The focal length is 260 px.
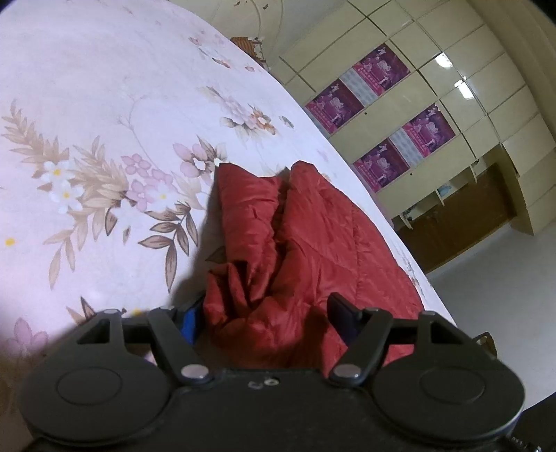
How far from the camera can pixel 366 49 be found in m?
1.934

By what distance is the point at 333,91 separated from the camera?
7.405 feet

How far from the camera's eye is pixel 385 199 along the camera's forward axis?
258.4 centimetres

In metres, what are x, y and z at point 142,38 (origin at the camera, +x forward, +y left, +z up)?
(0.301, 0.222, 0.329)

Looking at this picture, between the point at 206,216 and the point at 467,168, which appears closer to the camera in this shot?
the point at 206,216

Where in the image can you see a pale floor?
(503, 288)

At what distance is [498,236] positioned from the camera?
2.577 m

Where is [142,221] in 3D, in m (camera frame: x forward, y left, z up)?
(0.144, 0.080, 0.008)

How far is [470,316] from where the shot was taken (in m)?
2.208

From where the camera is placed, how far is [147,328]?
0.083m

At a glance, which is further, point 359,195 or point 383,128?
point 383,128

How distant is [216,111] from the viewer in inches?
12.21

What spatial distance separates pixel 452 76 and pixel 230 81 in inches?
100.19

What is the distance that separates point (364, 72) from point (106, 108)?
260.2 cm

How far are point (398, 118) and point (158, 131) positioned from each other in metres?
2.580

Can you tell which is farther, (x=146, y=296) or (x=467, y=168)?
(x=467, y=168)

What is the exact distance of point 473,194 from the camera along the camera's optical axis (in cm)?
254.9

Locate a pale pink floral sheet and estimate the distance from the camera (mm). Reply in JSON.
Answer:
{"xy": [104, 115], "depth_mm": 159}

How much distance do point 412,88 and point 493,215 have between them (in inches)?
79.94
